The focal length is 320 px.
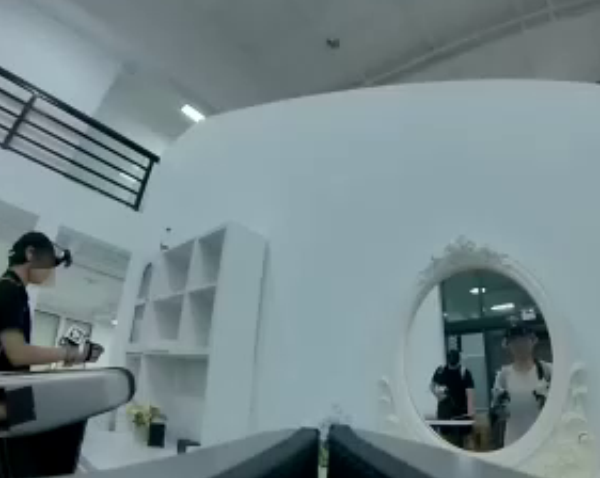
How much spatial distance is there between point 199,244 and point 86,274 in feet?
10.006

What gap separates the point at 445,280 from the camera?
998 millimetres

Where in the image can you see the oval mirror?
(485, 357)

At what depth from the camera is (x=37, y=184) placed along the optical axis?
2.652 meters

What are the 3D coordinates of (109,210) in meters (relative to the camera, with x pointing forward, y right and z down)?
(3.155, -1.969, -0.324)

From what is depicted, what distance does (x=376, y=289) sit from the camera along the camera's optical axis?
3.756 feet

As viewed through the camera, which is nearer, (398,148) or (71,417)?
(71,417)

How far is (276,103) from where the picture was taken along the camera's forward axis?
90.75 inches

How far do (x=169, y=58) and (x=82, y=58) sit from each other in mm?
1248

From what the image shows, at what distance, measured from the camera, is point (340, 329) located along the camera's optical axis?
46.54 inches

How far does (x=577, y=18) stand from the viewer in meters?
3.060

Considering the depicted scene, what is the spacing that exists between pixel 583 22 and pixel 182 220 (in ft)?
18.109

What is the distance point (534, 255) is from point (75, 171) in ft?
13.532

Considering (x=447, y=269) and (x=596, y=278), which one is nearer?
(x=596, y=278)

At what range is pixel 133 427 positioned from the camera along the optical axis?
1520 mm

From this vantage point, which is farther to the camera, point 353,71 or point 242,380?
point 353,71

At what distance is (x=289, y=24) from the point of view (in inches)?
160.89

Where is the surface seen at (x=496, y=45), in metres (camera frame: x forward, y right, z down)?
(3.825, 2.721, -2.855)
